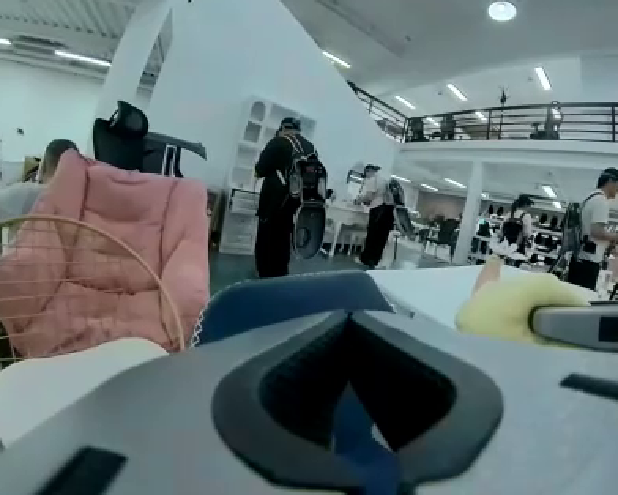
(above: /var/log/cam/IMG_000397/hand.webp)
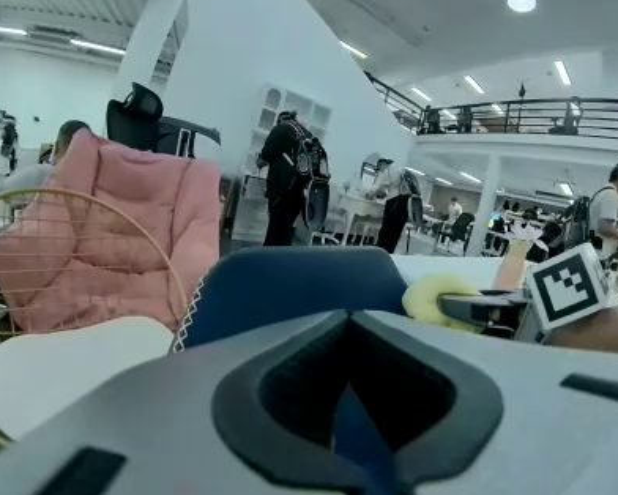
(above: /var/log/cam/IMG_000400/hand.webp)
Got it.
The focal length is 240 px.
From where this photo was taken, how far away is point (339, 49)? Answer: It's roughly 2.77 metres from the lens.
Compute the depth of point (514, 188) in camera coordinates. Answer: Approximately 5.08 metres.
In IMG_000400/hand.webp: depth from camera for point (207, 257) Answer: Maybe 0.70 metres.
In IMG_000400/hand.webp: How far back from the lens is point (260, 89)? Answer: It's about 2.55 metres away.
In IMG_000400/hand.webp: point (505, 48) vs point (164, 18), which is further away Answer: Point (505, 48) is further away.
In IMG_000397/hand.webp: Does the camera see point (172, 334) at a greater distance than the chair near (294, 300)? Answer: yes
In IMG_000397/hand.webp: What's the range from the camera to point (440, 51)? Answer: Depth: 4.65 metres.
